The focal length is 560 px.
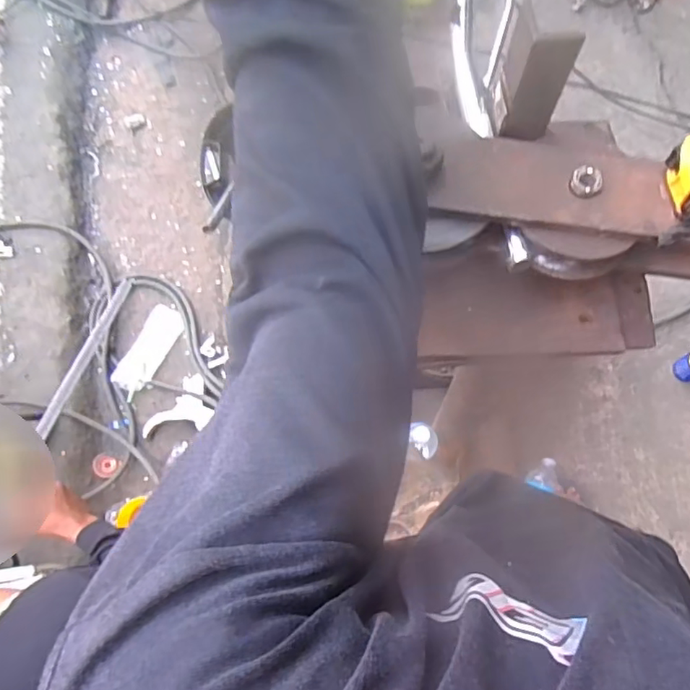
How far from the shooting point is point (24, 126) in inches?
66.89

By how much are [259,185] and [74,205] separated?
153.7cm

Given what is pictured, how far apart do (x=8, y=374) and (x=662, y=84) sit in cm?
191.5

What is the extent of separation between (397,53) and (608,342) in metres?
0.289

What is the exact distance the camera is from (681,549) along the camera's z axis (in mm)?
1189

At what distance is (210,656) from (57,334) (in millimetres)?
1490

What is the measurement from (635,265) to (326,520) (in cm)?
36.6

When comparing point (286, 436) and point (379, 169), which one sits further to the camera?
point (379, 169)

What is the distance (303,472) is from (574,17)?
1.889 m

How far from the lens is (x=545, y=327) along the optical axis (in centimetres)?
46.3

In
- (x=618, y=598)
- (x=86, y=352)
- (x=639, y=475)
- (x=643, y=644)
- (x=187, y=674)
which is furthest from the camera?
(x=86, y=352)

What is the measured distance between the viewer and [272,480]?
0.208 meters

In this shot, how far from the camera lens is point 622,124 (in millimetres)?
1537

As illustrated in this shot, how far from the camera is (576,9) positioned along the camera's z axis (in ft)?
5.587

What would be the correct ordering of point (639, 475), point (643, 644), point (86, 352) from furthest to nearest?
point (86, 352)
point (639, 475)
point (643, 644)

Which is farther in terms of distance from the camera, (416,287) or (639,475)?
(639,475)

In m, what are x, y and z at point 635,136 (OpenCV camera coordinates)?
(0.803, -0.553, 1.537)

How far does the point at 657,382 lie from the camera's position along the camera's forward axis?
1307 millimetres

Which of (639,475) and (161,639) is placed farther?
(639,475)

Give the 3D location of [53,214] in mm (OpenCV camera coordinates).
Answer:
(-731, -311, 1630)

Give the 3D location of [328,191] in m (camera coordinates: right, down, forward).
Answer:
(-0.005, -0.069, 0.283)

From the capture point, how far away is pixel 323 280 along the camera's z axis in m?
0.280

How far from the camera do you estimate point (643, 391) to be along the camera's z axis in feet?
4.288
